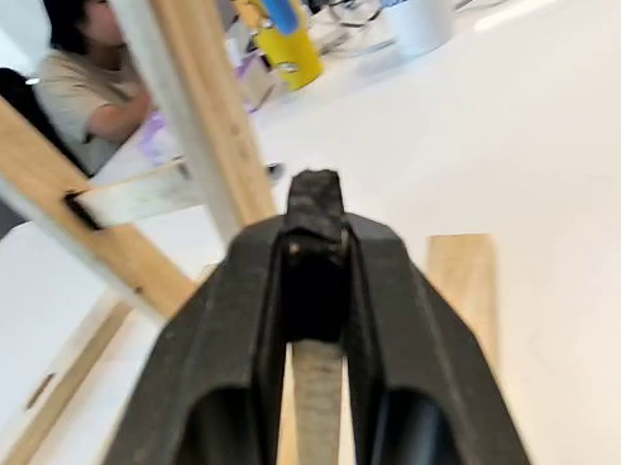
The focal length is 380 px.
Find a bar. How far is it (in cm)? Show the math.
Pixel: (316, 398)
Endpoints: (295, 418), (340, 418)
Apparent size = 340 - 295 = 45 px
Actual size: about 1.1 cm
Depth = focal length * actual size / apparent size = 380 * 1.1 / 45 = 9.3 cm
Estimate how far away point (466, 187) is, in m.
0.276
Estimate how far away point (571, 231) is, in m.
0.213
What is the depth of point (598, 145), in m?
0.244
